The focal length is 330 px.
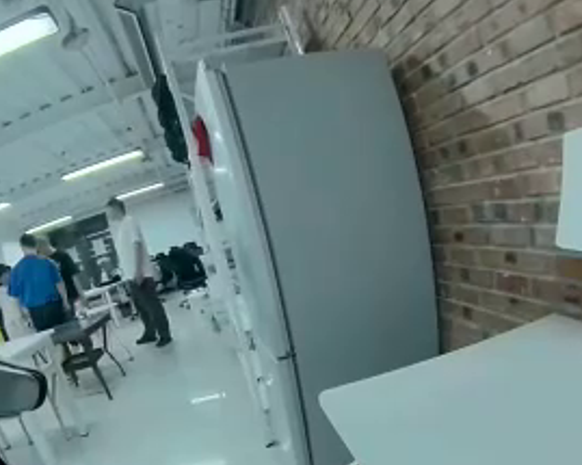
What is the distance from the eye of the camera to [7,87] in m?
2.20

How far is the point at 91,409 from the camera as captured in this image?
1926mm

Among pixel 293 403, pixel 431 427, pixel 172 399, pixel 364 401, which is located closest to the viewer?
pixel 431 427

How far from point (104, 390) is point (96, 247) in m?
1.89

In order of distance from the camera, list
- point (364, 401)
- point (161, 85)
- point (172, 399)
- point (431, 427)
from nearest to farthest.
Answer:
point (431, 427)
point (364, 401)
point (161, 85)
point (172, 399)

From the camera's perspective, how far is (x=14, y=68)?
205.6cm

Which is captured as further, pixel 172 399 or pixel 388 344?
pixel 172 399

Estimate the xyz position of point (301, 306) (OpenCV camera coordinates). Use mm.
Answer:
(35, 202, 910)

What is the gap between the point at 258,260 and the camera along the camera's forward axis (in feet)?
2.91

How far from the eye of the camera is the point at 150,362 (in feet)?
9.28

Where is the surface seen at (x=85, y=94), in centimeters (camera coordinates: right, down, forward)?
(-198.8, -155.0, 290.8)

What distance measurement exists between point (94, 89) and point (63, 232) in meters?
1.74

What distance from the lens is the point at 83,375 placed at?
2.69 meters

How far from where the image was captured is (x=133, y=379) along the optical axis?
2.45 m

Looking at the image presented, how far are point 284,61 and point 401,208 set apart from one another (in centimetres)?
52.6

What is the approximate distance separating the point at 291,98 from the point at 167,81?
0.74 metres

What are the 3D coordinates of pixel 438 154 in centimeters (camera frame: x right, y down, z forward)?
(44.3, -24.0, 101.5)

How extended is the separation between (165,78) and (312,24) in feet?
2.31

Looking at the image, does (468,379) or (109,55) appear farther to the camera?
(109,55)

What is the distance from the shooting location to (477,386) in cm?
49.0

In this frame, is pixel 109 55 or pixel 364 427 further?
pixel 109 55

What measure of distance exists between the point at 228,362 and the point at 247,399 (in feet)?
2.28

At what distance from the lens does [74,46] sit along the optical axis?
1689 millimetres
